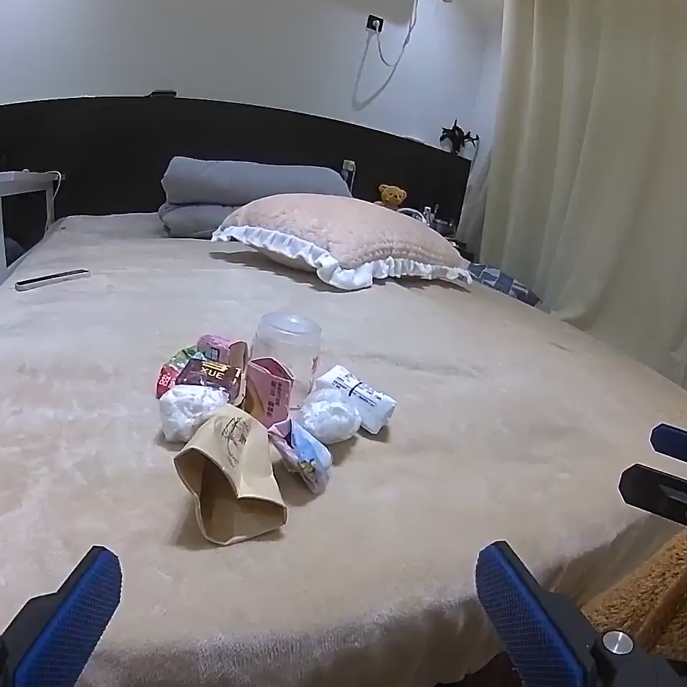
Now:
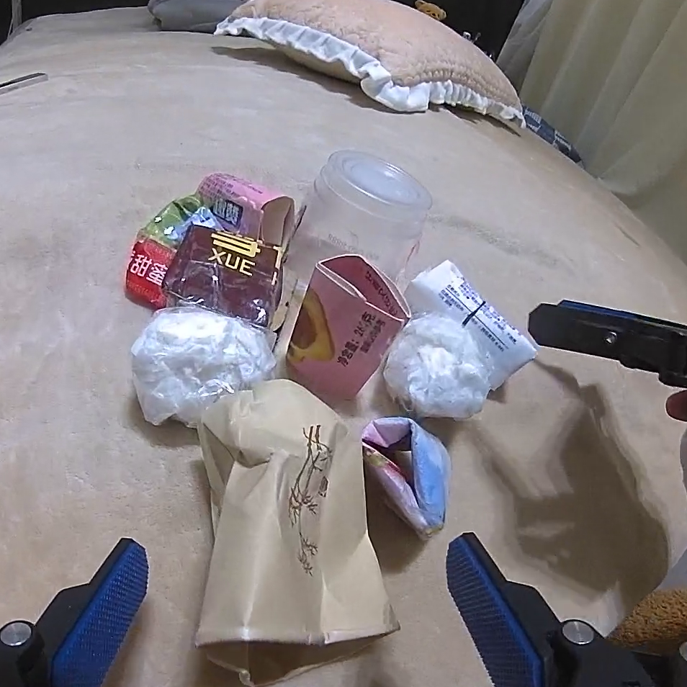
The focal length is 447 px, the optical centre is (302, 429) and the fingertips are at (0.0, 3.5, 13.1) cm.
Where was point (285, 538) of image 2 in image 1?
[219, 448]
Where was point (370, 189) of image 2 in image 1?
[283, 329]
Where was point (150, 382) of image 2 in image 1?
[168, 413]
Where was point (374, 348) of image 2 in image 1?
[281, 401]
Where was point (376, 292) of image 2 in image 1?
[278, 371]
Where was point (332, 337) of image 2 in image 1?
[261, 400]
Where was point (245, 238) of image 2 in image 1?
[220, 363]
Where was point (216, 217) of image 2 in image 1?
[205, 357]
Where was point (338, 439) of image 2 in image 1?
[253, 424]
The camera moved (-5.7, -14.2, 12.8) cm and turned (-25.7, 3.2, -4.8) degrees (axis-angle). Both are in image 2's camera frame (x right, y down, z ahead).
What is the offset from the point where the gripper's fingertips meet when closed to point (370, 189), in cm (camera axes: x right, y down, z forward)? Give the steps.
Same point in image 1: (283, 329)
Lens distortion: too large to triangulate
Depth by eye ≈ 19.0 cm
Right of the camera ≈ 3.3 cm
Down from the camera ≈ -11.5 cm
From the fingertips = (right, down, depth) - fingertips = (3.3, -11.5, 19.0) - (0.0, 3.5, 13.1) = (3.3, -15.0, 5.9) cm
Between the fingers? no
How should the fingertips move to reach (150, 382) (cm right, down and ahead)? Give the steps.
Same point in image 1: (168, 413)
Lens distortion: small
Corrected for the turn = (168, 413) rotated by (25.7, -3.2, 4.8) degrees = (131, 176)
Shift in y = 176 - 382 = -206 px
Pixels from centre = 176 - 429 = -253 px
Depth = (focal length * move down - pixels from centre * move ahead) / shift = (447 * (-14.2) - (-253) * 12.8) / (-206) = (-6347.4 - (-3238.4)) / (-206) = -3109 / (-206) = 15.1 cm
Right of the camera ≈ -5.4 cm
Down from the camera ≈ -1.7 cm
From the fingertips = (right, down, depth) - fingertips = (-5.4, -1.7, 15.1) - (0.0, 3.5, 13.1) = (-5.4, -5.2, 2.0) cm
Between the fingers? no
